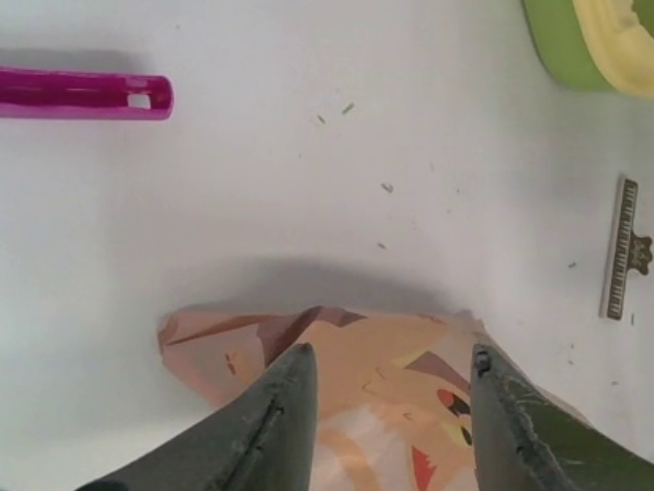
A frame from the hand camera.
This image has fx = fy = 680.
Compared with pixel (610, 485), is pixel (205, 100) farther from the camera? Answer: yes
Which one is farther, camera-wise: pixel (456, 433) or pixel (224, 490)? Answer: pixel (456, 433)
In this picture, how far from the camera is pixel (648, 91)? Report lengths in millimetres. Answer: 563
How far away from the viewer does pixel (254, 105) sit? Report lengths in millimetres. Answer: 455
